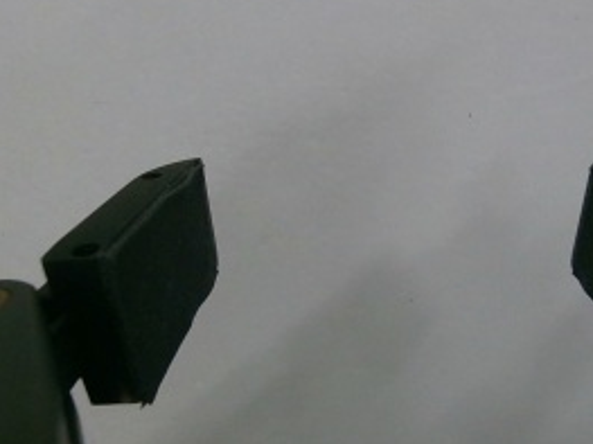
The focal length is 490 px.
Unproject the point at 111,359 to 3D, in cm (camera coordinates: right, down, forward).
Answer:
(-2.7, 2.0, 7.6)

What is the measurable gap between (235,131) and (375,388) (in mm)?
97

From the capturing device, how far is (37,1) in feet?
0.714

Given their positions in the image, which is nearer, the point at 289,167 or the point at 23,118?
the point at 289,167

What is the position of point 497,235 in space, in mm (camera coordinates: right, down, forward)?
(60, 4, 139)

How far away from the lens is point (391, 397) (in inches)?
5.02

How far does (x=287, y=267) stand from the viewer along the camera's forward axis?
149mm

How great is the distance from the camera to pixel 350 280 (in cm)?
14.3

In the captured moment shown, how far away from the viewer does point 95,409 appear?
14.3 centimetres

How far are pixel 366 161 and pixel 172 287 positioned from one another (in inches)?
3.47

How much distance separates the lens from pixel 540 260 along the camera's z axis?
0.134 m

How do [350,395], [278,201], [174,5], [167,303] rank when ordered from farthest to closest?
[174,5]
[278,201]
[350,395]
[167,303]

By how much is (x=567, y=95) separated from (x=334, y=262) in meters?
0.096

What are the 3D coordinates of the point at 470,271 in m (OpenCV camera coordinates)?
(0.050, 0.014, 0.136)

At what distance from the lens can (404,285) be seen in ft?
0.456

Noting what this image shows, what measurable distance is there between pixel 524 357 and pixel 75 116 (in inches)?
6.73

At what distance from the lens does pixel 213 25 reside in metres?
0.195

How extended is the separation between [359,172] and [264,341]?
0.060 meters

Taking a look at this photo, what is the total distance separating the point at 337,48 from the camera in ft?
0.589

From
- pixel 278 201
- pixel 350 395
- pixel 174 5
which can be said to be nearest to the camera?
pixel 350 395

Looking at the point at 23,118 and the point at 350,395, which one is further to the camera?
the point at 23,118

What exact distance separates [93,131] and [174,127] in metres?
0.029

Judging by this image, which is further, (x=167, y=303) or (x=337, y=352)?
(x=337, y=352)
